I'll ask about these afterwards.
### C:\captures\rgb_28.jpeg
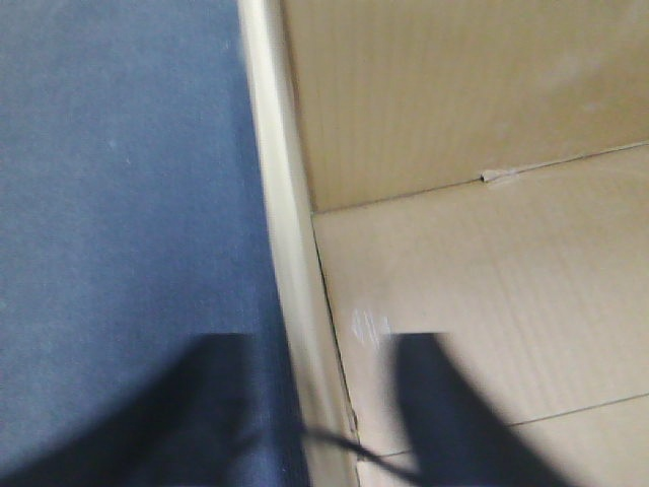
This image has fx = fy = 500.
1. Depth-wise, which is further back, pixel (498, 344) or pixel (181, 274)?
pixel (181, 274)
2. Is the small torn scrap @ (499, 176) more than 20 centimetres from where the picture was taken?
yep
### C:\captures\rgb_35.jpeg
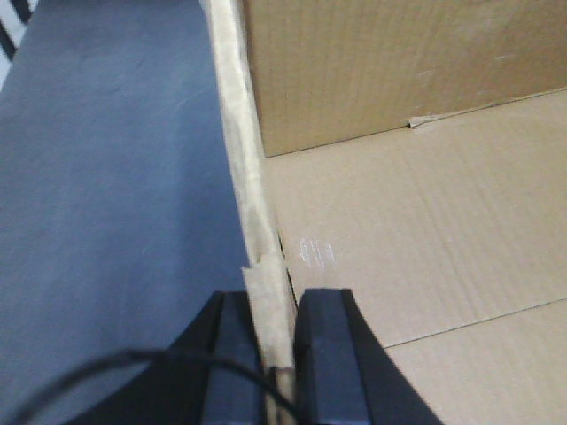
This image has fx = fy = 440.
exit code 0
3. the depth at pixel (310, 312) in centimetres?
9.3 centimetres
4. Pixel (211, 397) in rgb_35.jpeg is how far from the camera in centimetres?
7.3 centimetres
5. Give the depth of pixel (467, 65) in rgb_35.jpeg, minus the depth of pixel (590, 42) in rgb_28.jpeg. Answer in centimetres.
11.1 centimetres
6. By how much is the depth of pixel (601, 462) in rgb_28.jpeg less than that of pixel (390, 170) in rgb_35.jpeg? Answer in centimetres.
6.9 centimetres
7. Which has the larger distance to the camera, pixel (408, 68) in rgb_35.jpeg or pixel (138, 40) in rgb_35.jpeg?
pixel (138, 40) in rgb_35.jpeg
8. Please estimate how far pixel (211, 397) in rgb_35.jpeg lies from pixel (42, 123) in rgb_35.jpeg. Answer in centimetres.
65.2 centimetres
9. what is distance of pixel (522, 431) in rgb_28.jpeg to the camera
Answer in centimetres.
26.0 centimetres
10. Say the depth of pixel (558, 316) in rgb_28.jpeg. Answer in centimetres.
29.4 centimetres
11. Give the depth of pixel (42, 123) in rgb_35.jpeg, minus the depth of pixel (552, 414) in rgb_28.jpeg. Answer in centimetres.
36.2 centimetres
